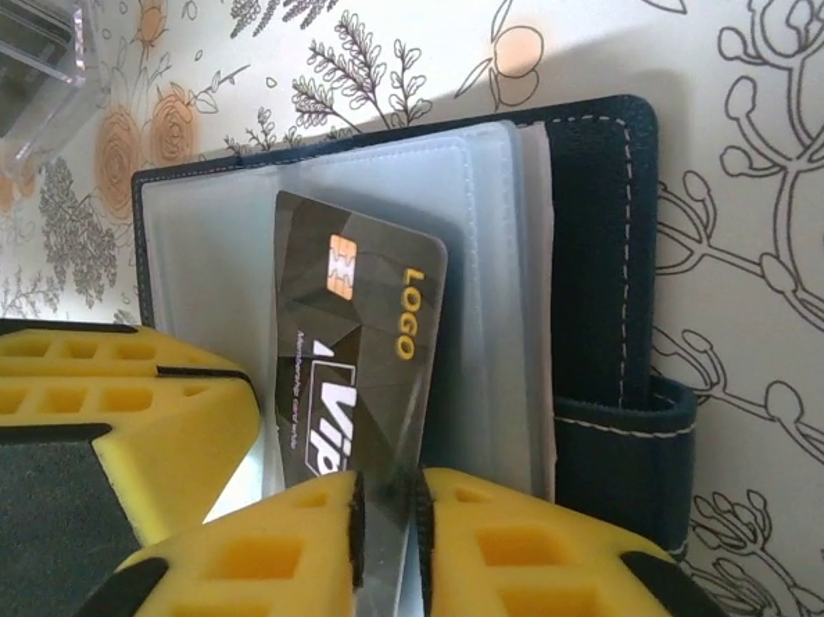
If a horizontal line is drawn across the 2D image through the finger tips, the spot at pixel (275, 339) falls above it.
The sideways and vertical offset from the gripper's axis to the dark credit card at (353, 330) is 0.7 cm to the left and 2.3 cm up.
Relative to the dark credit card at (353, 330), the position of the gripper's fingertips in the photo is lower.
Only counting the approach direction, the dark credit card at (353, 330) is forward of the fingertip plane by 1.6 cm.
